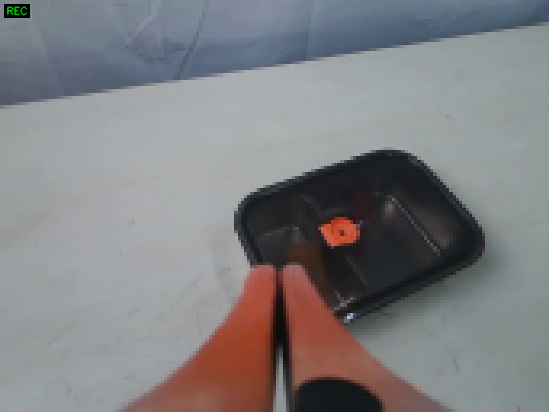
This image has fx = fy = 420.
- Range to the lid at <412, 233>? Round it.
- approx. 0.48 m
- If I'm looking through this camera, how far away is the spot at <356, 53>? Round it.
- approx. 0.71 m
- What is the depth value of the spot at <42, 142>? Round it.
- approx. 0.54 m
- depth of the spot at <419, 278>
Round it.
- approx. 0.38 m
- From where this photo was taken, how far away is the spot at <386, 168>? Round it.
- approx. 0.48 m
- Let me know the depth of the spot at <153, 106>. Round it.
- approx. 0.59 m
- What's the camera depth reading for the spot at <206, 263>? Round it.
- approx. 0.44 m
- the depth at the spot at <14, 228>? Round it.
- approx. 0.46 m
